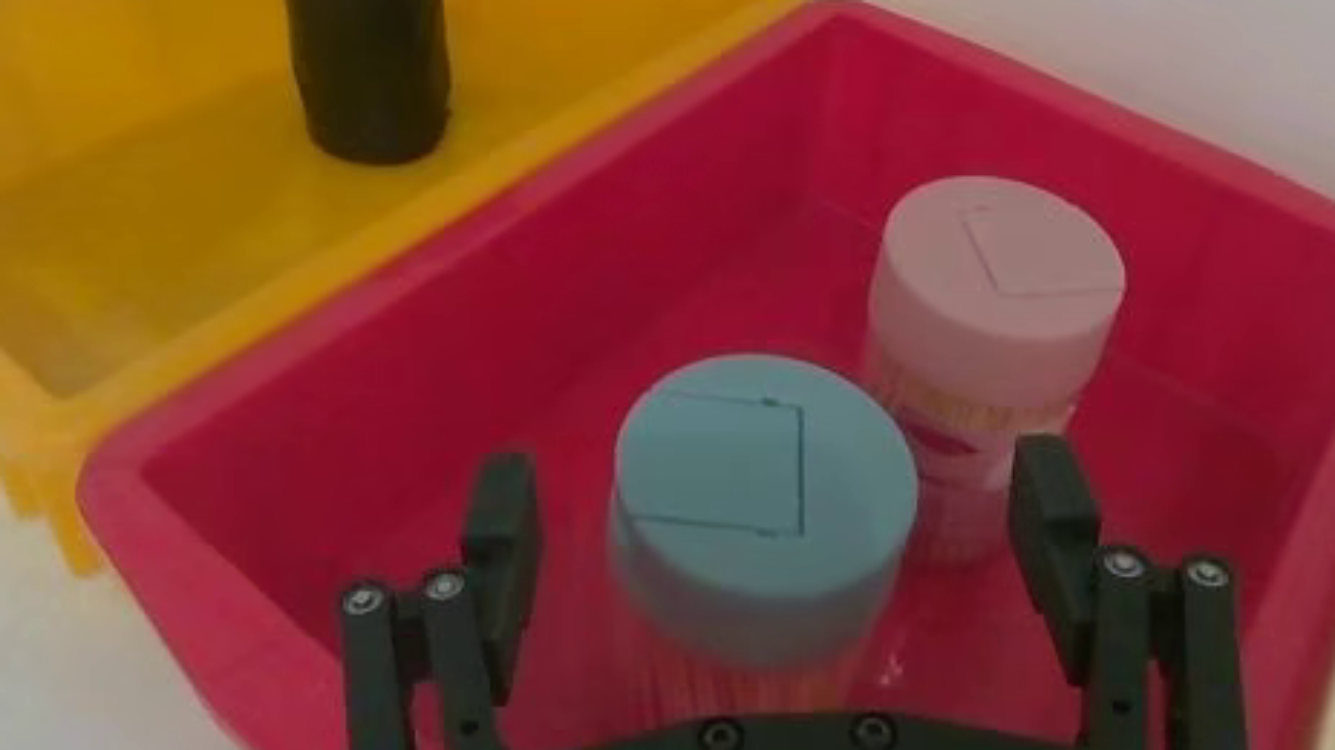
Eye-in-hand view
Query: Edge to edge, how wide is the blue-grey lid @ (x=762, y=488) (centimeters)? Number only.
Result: 4.7
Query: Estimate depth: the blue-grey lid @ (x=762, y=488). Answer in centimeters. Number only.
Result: 18.2
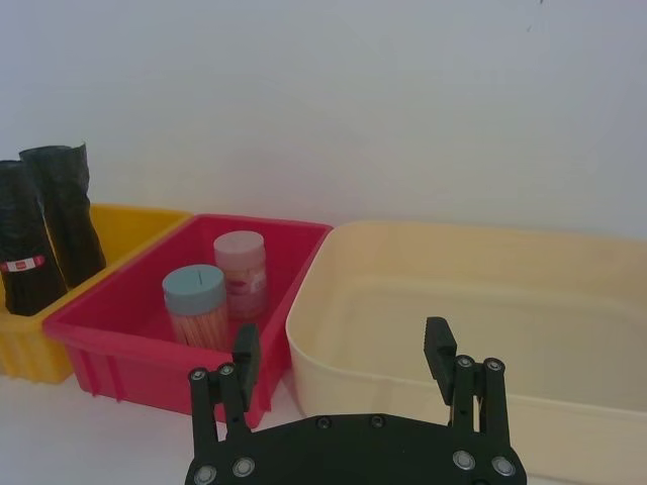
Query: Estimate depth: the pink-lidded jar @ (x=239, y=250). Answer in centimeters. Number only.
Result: 38.4
